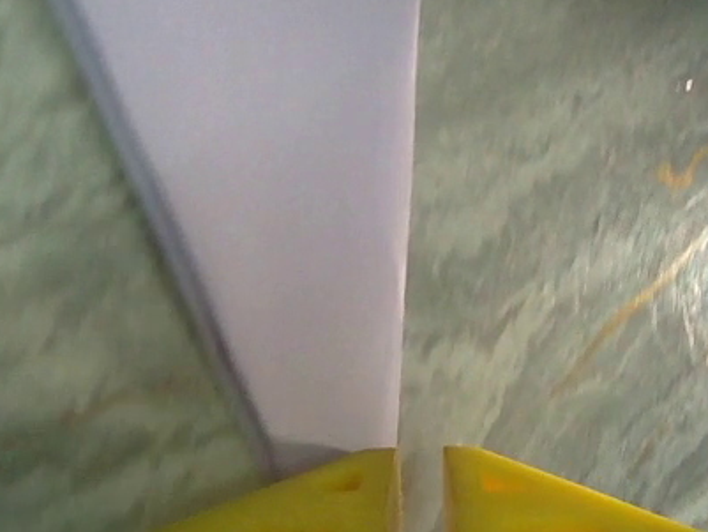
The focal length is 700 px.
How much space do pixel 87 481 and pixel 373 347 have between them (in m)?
0.04

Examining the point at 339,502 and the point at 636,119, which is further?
the point at 636,119

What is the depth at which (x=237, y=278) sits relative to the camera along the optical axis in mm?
77

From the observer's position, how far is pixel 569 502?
0.239 feet

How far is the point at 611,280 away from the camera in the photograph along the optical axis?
0.11m

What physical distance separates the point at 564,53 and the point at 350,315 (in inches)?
1.93

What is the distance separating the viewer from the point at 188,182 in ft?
0.24

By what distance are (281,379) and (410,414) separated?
2.2 centimetres

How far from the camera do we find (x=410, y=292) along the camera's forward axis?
92mm

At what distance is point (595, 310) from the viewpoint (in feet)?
0.37

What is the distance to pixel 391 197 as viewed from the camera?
8.6cm

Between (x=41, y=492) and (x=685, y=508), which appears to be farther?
(x=685, y=508)

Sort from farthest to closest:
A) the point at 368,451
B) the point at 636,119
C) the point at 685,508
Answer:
the point at 685,508, the point at 636,119, the point at 368,451

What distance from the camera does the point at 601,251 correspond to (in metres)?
0.11

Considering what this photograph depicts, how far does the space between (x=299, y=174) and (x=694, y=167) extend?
8.0 centimetres

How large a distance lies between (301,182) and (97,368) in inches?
1.13

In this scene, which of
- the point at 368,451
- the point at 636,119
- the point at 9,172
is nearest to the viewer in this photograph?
the point at 9,172

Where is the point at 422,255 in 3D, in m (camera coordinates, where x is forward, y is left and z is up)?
(0.092, -0.009, 0.001)

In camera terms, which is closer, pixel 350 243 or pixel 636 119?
pixel 350 243

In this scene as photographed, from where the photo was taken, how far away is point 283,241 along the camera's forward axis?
0.259 ft

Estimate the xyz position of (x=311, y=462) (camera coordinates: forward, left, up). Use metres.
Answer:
(0.089, 0.005, -0.025)

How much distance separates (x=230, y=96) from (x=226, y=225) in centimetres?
1.4

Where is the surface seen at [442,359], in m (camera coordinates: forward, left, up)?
(0.098, -0.013, -0.013)
